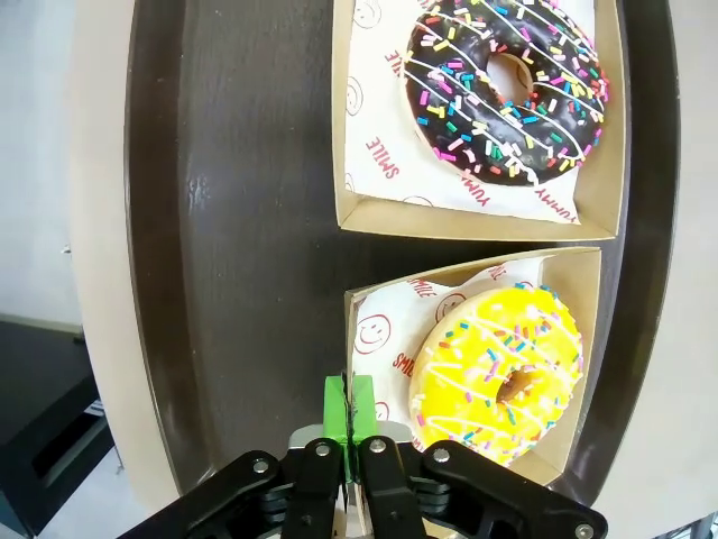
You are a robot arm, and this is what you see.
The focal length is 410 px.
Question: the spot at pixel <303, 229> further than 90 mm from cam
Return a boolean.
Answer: True

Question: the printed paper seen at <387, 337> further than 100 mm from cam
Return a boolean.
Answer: True

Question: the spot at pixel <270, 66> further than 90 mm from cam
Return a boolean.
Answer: True

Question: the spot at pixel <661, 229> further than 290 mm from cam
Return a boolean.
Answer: False

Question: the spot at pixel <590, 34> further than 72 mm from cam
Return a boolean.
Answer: True

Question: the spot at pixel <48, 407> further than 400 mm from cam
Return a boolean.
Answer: True

